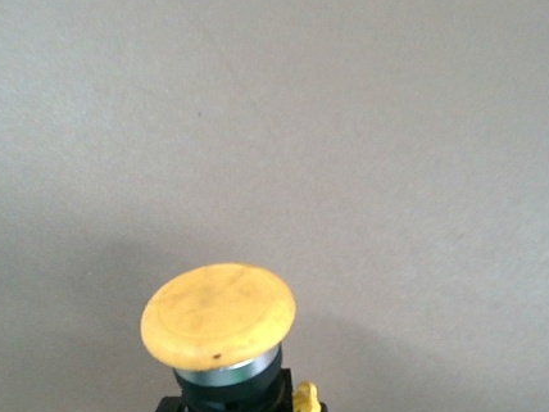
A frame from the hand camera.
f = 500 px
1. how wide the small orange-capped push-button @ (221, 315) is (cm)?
It's about 3.8 centimetres across.
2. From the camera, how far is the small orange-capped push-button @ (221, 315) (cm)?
It's 11.8 centimetres away.
